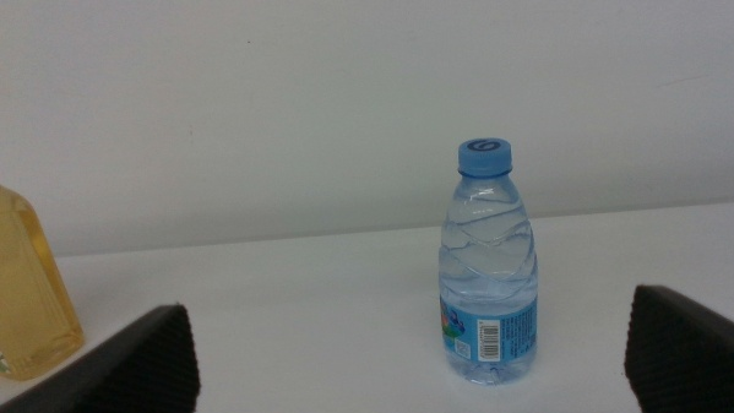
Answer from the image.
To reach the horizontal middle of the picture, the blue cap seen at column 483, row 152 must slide left.
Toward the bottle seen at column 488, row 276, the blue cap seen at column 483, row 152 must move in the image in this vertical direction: down.
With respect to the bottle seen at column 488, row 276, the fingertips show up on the left side of the frame.
